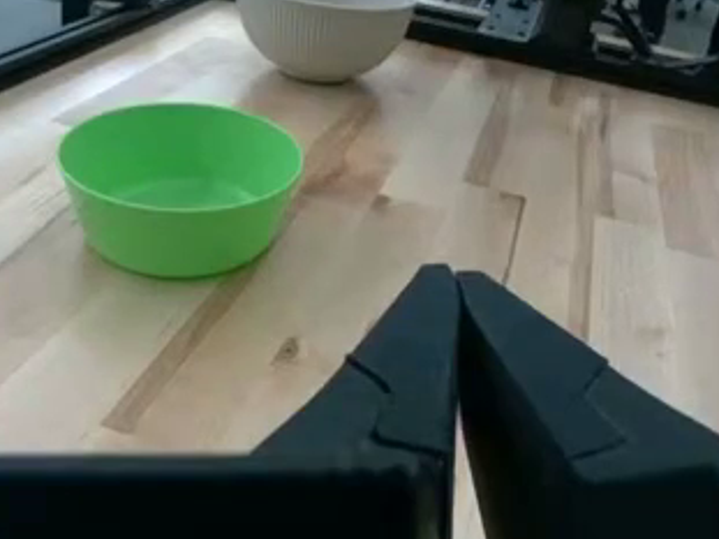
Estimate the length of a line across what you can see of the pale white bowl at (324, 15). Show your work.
Physical span ≈ 13.1 cm
Opposite edges: (238, 12), (402, 35)
Span in pixels = √((402 - 238)² + (35 - 12)²) = 166 px
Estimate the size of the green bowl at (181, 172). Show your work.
Physical span ≈ 9.8 cm
Opposite edges: (70, 190), (292, 190)
Span in pixels = 292 - 70 = 222 px
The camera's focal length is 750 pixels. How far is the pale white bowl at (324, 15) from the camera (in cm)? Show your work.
Distance = focal length · physical span / span in pixels = 750 · 13.1 / 166 = 59.2 cm
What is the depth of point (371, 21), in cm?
57.7
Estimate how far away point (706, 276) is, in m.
0.448
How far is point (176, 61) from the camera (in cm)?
60.5
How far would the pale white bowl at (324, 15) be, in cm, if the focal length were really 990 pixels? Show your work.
Distance = focal length · physical span / span in pixels = 990 · 13.1 / 166 = 78.1 cm
